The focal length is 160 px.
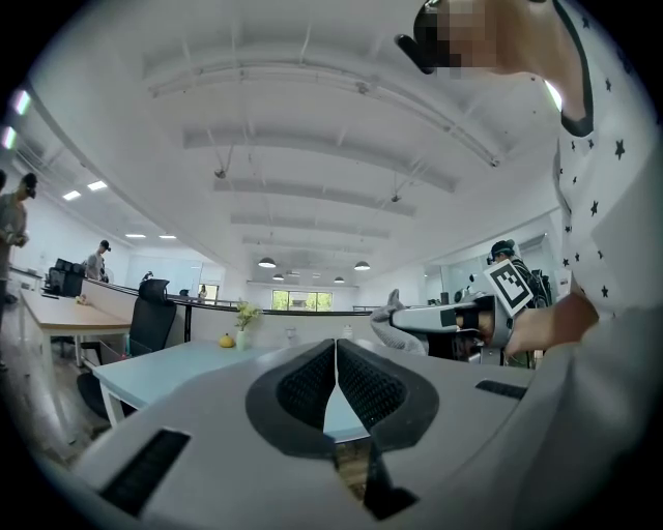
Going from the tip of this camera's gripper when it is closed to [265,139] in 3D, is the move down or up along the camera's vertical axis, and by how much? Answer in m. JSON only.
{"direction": "up", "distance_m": 2.079}

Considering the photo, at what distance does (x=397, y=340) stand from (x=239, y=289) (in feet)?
21.60

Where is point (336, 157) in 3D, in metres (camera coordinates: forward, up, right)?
(2.603, 1.976, 0.057)

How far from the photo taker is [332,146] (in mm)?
2300

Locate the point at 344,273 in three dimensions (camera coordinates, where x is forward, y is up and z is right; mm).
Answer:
(6250, -430, 456)

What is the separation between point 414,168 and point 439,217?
1.61 metres

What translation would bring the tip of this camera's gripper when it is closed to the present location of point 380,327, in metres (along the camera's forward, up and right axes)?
(0.069, -0.026, 0.050)

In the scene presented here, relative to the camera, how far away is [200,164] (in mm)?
2169

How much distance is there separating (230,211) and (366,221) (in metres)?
4.10

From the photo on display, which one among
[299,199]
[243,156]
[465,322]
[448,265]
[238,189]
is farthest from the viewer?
[448,265]

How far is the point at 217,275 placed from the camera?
4508 mm

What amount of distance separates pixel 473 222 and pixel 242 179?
16.844 ft

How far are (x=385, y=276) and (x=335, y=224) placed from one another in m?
2.59

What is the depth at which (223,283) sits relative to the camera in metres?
4.51

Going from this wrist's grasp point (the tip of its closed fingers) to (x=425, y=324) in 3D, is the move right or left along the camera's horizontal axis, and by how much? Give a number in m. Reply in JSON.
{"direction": "right", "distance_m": 0.095}

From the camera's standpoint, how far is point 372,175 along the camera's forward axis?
305.0cm

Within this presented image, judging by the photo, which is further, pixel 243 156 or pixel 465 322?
pixel 243 156

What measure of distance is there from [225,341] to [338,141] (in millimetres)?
3000

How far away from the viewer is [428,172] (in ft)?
8.87

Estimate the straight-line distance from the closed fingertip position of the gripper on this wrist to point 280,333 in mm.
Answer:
1063

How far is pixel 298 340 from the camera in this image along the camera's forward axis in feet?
3.35

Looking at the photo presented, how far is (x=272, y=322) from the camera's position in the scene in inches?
39.87

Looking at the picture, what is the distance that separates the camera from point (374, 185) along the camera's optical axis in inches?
132.54

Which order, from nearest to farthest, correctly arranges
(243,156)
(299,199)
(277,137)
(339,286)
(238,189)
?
1. (277,137)
2. (243,156)
3. (238,189)
4. (299,199)
5. (339,286)

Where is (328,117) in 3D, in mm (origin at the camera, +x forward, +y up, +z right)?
(1816, 2162, -62)

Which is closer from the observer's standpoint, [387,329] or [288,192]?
[387,329]
